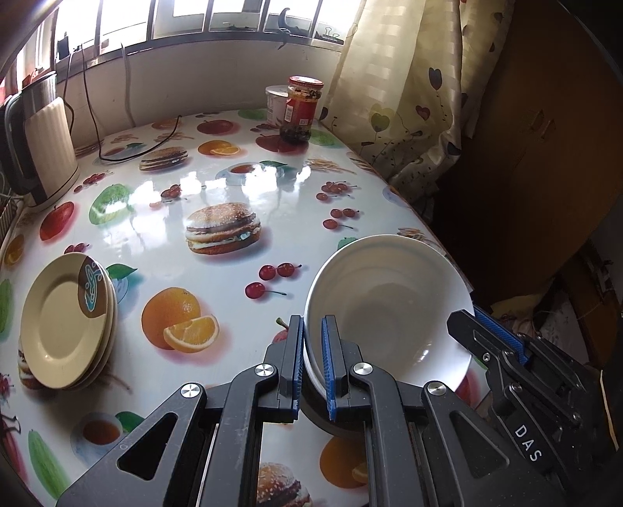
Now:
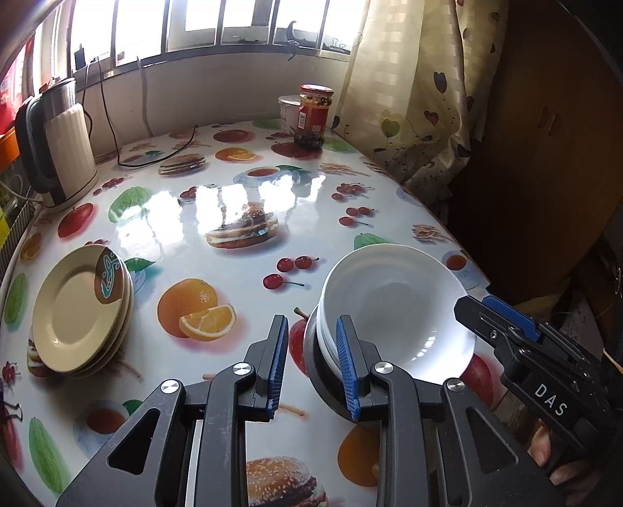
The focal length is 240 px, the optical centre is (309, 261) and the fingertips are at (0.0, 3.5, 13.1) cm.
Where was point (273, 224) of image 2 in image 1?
[255, 227]
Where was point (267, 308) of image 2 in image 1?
[250, 319]
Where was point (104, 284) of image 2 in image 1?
[87, 296]
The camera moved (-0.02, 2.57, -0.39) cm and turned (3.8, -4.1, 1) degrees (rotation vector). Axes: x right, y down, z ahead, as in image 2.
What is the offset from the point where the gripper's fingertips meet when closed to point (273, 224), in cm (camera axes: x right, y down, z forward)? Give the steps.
Match in image 1: (255, 227)
Lens distortion: small
Without the rotation = (255, 227) rotated by (-3.8, 4.1, -1) degrees = (273, 244)
Disparity in y = 244 - 224 = 20 px
Pixels from centre = 244 - 261 = -17 px
Depth = (focal length * move down - pixels from centre * move ahead) / disparity = (240 * 2.57 - (-17) * (-0.39)) / 20 = (616.8 - 6.63) / 20 = 610.17 / 20 = 30.5 cm
Right of the camera ≈ -4.7 cm
Down from the camera ≈ -4.8 cm
From the fingertips = (right, down, depth) - fingertips = (-4.7, -4.8, 30.5) - (0.0, 3.5, 13.1) = (-4.7, -8.3, 17.4) cm
Between the fingers? no
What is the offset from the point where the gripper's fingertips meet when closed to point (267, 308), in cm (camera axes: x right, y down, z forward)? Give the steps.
Match in image 1: (250, 319)
Lens distortion: small
Without the rotation = (250, 319) rotated by (-3.8, 4.1, -1) degrees = (268, 336)
Disparity in y = 336 - 308 = 28 px
Pixels from centre = 336 - 261 = 75 px
Depth = (focal length * move down - pixels from centre * move ahead) / disparity = (240 * 2.57 - 75 * (-0.39)) / 28 = (616.8 - (-29.25)) / 28 = 646.05 / 28 = 23.1 cm
Right of the camera ≈ -4.2 cm
Down from the camera ≈ 4.6 cm
From the fingertips = (right, down, depth) - fingertips = (-4.2, 4.6, 23.1) - (0.0, 3.5, 13.1) = (-4.2, 1.1, 10.0) cm
Between the fingers? no
